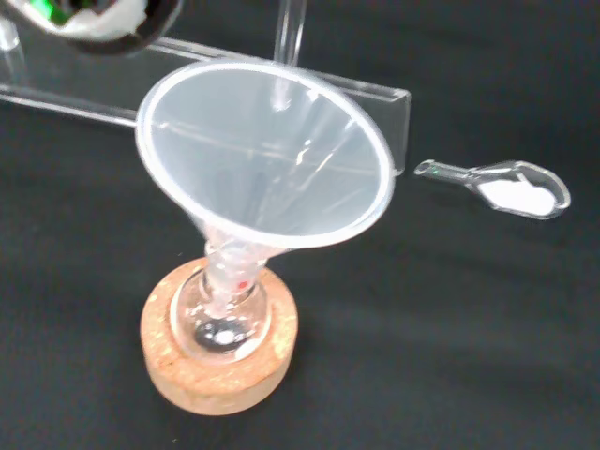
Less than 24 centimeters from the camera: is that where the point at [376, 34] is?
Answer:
No
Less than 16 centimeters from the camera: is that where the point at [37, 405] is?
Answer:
No
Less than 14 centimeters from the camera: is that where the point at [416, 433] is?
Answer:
No
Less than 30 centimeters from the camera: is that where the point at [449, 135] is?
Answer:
No
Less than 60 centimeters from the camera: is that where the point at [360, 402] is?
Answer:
Yes
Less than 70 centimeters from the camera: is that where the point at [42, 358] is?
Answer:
Yes
